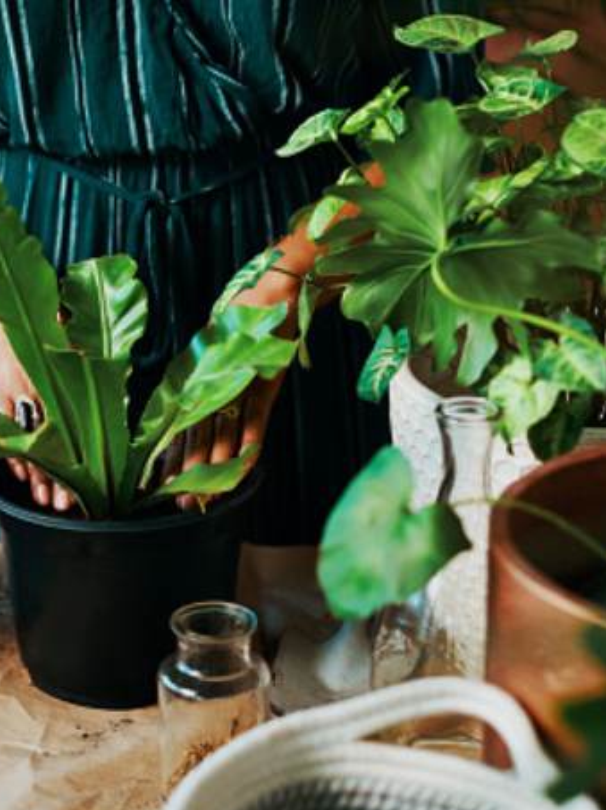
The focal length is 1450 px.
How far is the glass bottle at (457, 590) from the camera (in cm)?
102.7
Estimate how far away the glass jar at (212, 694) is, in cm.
104.4
